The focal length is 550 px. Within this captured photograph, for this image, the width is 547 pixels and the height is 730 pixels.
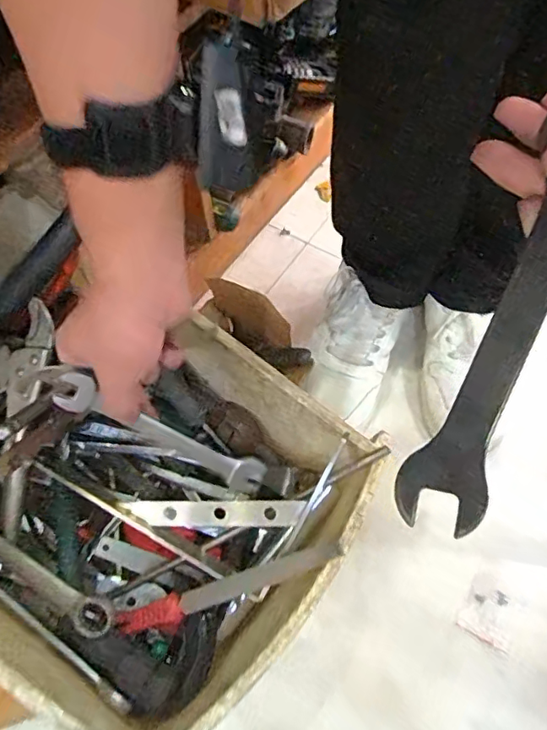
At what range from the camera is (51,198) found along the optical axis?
49.2 cm

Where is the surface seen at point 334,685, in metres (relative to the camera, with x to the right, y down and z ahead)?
(0.060, 0.312, 0.536)

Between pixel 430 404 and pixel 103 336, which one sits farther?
pixel 430 404

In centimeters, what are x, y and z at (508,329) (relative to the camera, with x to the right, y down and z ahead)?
(9.9, -1.5, 23.3)

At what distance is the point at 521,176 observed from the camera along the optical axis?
24.0 cm

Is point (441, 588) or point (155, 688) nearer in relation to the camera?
point (155, 688)

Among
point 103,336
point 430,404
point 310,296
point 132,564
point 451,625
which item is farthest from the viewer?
point 310,296

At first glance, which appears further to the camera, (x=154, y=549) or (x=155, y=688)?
(x=154, y=549)

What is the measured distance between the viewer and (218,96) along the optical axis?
272 mm

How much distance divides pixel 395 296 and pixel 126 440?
30.9 centimetres

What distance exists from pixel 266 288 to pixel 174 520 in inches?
15.72

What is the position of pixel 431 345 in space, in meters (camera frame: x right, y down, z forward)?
(0.181, -0.023, 0.630)

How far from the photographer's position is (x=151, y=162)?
0.281m

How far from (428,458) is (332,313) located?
1.297 ft

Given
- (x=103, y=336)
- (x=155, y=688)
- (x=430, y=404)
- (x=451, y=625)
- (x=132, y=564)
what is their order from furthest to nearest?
(x=430, y=404)
(x=451, y=625)
(x=132, y=564)
(x=155, y=688)
(x=103, y=336)

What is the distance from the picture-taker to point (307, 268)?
2.502 ft

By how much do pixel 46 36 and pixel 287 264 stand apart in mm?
542

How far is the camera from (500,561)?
1.840 ft

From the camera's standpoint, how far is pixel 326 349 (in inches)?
24.56

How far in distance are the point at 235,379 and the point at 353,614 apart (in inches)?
11.13

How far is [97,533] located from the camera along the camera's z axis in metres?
0.519

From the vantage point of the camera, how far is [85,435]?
1.711ft
